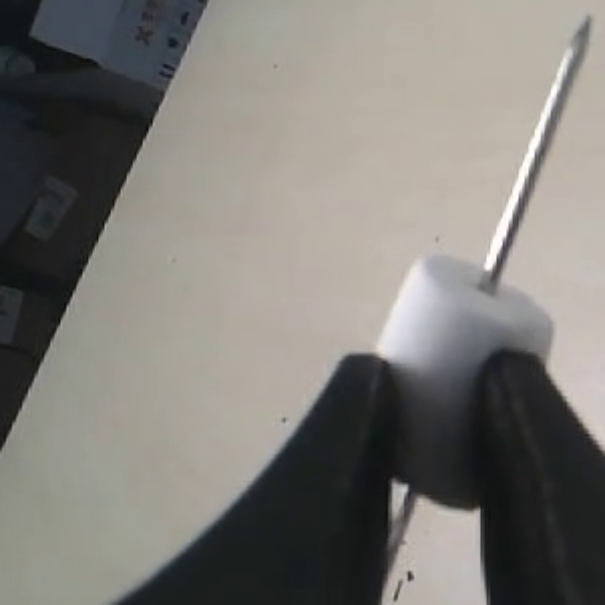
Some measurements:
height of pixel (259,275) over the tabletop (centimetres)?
0.0

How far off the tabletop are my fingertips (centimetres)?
19.6

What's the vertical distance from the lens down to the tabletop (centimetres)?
27.3

